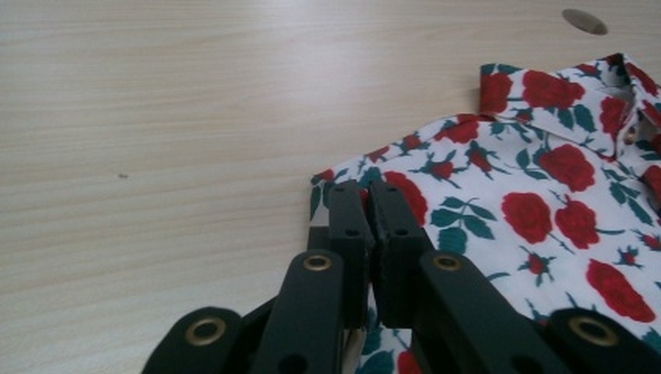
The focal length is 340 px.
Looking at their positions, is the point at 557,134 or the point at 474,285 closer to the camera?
the point at 474,285

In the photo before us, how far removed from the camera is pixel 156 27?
9.37 inches

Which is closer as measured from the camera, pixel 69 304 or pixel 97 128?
pixel 69 304

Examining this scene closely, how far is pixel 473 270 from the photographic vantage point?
2.76 inches

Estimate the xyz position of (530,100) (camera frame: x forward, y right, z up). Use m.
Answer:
(0.217, 0.129, 0.056)

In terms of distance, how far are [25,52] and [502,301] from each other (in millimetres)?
279

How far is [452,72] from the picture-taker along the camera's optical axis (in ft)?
0.864

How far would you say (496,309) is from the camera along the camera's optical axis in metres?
0.058

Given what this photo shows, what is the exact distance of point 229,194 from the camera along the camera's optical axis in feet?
0.559

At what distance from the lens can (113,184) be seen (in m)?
0.163

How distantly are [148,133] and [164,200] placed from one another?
0.149 feet

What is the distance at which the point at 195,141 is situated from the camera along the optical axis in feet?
0.610

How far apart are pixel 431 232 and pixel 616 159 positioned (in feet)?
0.514

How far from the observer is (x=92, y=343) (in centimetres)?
12.5

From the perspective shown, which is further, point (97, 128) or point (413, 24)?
point (413, 24)

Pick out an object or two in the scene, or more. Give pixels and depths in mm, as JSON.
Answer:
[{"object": "sleeve", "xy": [398, 197], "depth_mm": 99}]

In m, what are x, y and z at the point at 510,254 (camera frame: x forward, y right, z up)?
(0.174, 0.093, -0.035)

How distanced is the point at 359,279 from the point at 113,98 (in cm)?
18.9
